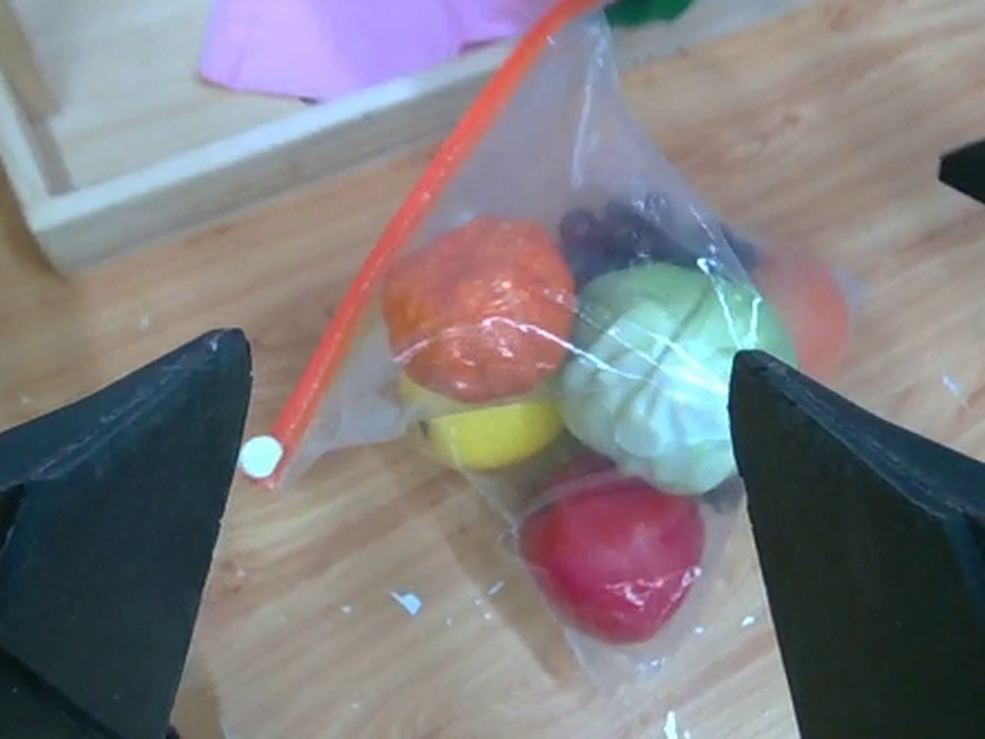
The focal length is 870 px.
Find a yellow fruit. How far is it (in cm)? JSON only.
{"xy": [468, 436], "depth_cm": 36.7}
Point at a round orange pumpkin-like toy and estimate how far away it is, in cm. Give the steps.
Position in the image: (479, 304)
Edge pixels: (396, 358), (570, 271)
Span in the image = √((570 − 396)² + (358 − 271)²) = 195 px
True span ≈ 7.6 cm
Depth = focal length × true span ÷ span in the image = 870 × 7.6 ÷ 195 = 33.9 cm
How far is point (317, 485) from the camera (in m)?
0.416
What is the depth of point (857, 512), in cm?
9.7
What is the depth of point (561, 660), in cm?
39.8
